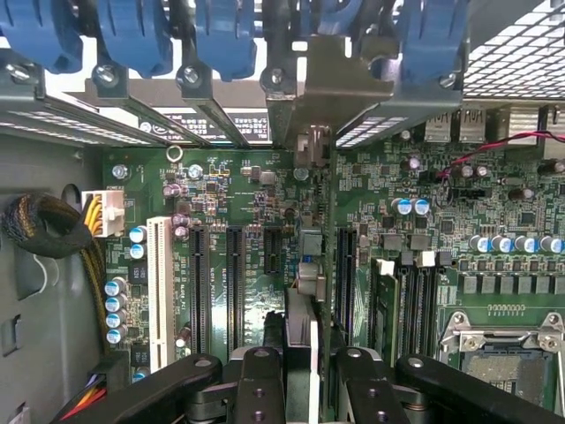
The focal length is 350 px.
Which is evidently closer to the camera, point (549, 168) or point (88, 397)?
point (88, 397)

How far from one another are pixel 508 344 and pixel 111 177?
9.68 inches

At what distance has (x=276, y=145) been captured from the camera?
185 mm

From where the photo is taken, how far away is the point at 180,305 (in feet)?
0.647

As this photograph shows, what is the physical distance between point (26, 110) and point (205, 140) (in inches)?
3.47

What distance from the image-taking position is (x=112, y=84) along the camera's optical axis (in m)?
0.083

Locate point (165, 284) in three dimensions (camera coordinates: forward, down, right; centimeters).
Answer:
(18.7, 3.7, -6.3)

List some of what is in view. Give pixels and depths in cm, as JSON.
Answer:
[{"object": "metal bracket", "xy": [340, 84], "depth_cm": 8.0}, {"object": "blue clips", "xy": [132, 35], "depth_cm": 6.9}, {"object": "motherboard", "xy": [247, 189], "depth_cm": 19.4}]

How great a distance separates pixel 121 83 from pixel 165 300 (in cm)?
13.2

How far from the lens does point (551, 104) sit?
0.159 meters

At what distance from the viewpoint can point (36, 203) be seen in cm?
13.9

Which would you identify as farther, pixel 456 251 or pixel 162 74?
pixel 456 251

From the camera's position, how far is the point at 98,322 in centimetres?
19.9

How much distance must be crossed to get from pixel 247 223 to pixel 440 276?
0.114 meters

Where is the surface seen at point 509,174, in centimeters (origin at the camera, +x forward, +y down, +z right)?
(19.4, -2.3, 12.8)

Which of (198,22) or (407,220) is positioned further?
(407,220)

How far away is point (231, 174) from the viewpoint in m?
0.193

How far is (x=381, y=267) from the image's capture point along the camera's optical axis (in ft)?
0.588
